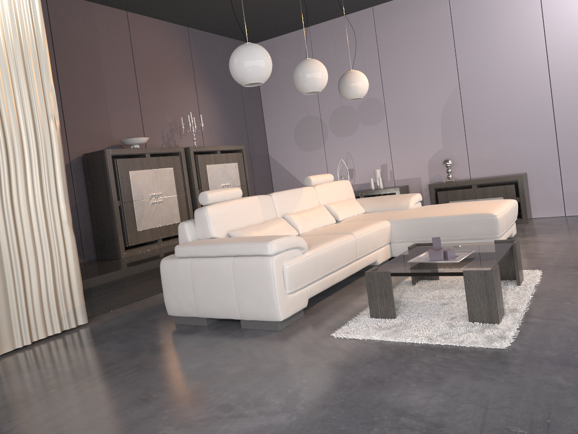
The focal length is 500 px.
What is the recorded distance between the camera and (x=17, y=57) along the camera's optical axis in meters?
3.40

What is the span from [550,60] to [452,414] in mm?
5191

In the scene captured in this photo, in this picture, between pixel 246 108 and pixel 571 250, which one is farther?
pixel 246 108

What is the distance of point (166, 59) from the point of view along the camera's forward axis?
6.20 metres

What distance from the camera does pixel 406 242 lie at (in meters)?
4.33

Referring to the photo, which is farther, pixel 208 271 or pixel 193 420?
pixel 208 271

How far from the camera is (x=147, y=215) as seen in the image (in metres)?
5.18

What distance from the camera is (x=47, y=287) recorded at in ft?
11.2

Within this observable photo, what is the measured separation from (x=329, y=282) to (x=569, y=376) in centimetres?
169

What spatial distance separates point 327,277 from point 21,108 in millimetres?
2369

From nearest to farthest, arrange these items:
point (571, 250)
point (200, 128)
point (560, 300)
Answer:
point (560, 300) → point (571, 250) → point (200, 128)

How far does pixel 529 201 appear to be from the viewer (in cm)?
584

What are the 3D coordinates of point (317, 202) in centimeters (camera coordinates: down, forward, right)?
(9, 468, 27)

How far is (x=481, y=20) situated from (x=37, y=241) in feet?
17.7

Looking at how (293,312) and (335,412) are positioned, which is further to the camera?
(293,312)

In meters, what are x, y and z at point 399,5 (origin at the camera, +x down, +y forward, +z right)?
(-2.44, 6.56, 1.45)

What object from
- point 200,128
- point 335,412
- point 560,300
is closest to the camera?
point 335,412

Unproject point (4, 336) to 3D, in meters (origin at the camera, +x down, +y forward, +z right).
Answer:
(0.91, 3.16, -1.80)

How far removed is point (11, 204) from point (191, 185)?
270 centimetres

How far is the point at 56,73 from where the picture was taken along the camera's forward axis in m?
4.91

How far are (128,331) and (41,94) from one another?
176 centimetres

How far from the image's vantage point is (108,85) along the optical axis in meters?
5.43

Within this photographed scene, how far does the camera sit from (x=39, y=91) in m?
3.51
